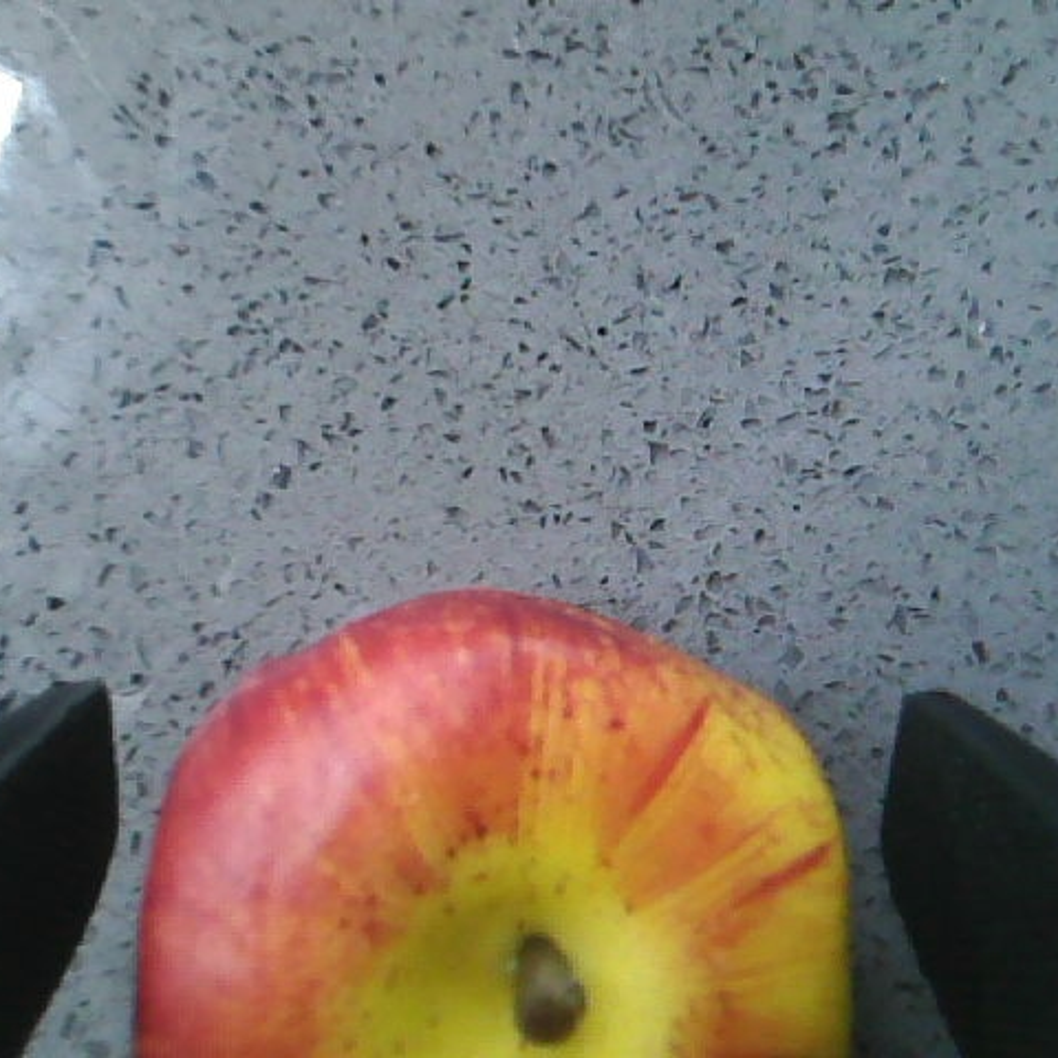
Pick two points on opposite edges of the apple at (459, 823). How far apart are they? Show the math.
Actual span ~ 6.9 cm
Edges: (159, 823), (838, 823)
Span in pixels = 838 - 159 = 679 px
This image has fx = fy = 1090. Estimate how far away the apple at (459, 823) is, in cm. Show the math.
Depth = focal length * actual span / span in pixels = 1090 * 6.9 / 679 = 11.1 cm
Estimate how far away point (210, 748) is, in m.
0.11
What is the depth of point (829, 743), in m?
0.17
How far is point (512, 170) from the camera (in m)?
0.18
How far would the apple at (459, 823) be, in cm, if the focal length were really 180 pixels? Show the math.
Depth = focal length * actual span / span in pixels = 180 * 6.9 / 679 = 1.8 cm
